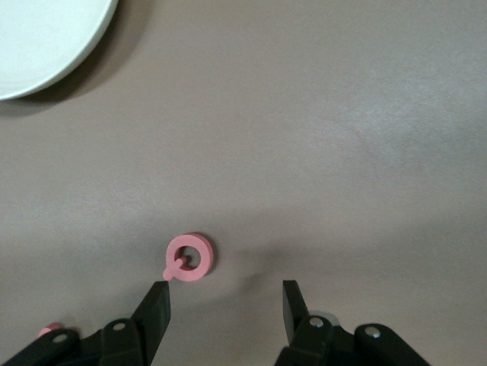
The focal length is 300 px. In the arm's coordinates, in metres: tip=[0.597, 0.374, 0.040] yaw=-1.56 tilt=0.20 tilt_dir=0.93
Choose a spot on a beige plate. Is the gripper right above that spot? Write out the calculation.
Beige plate: pixel (38, 39)
Going straight down, the gripper lands at: (239, 269)
Offset right in the picture ≈ -0.152 m
Offset up in the picture ≈ 0.172 m
Picture right, in the arm's axes = (cos(yaw), sin(yaw)) = (cos(-1.56), sin(-1.56)) = (0.011, -1.000)
Picture up, in the arm's axes = (-sin(yaw), cos(yaw)) = (1.000, 0.011)
Move = offset right × picture right + offset up × picture up = -0.152 × (0.011, -1.000) + 0.172 × (1.000, 0.011) = (0.170, 0.154) m
Goal = tip + move = (0.597, 0.374) + (0.170, 0.154) = (0.767, 0.528) m
Length of the move = √(0.170² + 0.154²) = 0.229 m
Lined up (within 0.02 m)? 0.229 ≥ 0.02, so no
